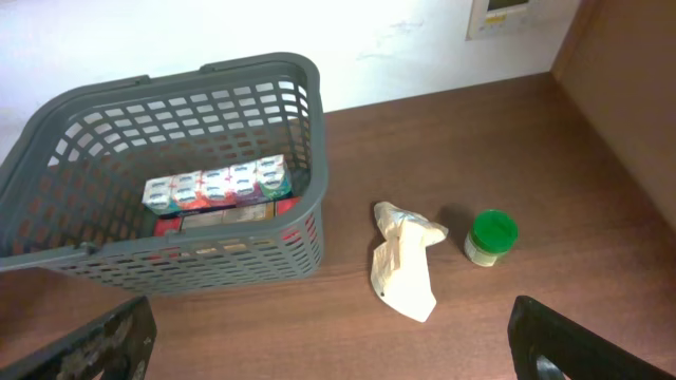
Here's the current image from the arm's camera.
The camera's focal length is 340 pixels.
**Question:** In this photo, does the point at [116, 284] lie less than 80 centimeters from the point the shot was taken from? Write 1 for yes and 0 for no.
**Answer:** 1

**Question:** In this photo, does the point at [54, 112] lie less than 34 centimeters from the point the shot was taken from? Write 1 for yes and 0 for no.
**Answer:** 0

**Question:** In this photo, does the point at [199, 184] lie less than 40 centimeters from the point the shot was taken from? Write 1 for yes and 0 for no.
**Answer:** 0

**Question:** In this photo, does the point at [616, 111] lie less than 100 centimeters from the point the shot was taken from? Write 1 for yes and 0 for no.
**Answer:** 1

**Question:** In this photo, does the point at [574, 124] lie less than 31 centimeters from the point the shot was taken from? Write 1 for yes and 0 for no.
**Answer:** 0

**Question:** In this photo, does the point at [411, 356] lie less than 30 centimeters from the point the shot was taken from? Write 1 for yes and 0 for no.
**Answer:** 0

